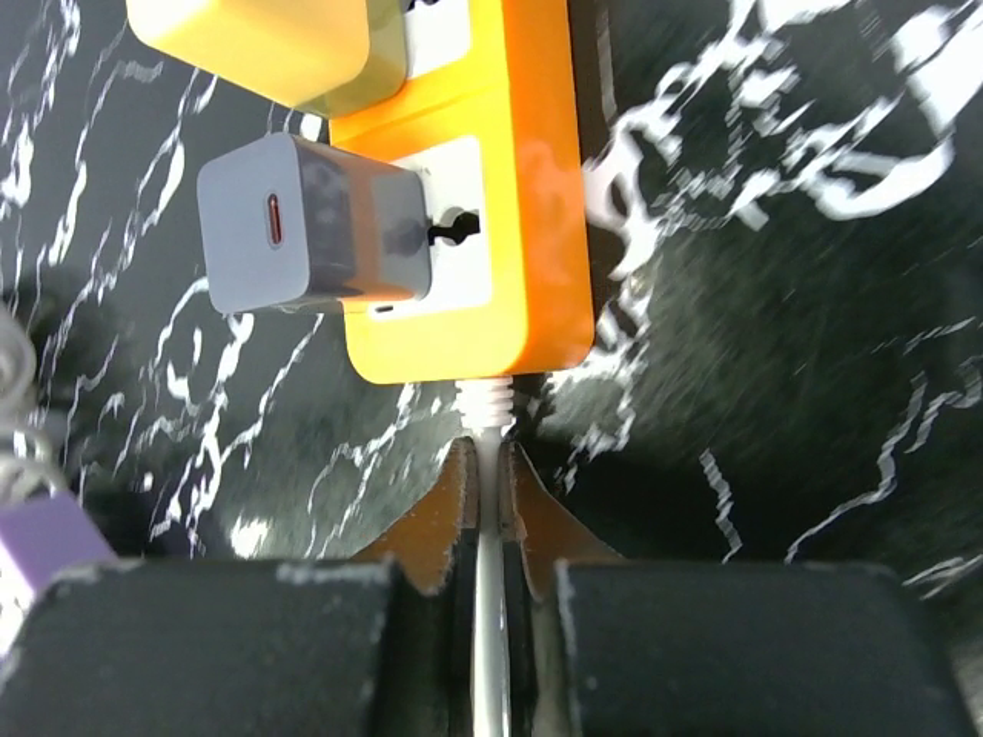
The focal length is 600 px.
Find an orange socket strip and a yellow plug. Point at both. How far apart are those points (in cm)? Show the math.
Orange socket strip: pixel (503, 99), depth ≈ 11.1 cm
Yellow plug: pixel (323, 57), depth ≈ 10.7 cm
Difference in the image plane ≈ 3.3 cm
Depth difference = 11.1 - 10.7 = 0.4 cm
Total distance = √(difference in the image plane² + depth difference²) = √(3.3² + 0.4²) = 3.3 cm
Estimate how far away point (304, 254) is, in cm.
9.8
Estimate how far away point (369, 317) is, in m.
0.134
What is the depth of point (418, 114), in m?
0.121
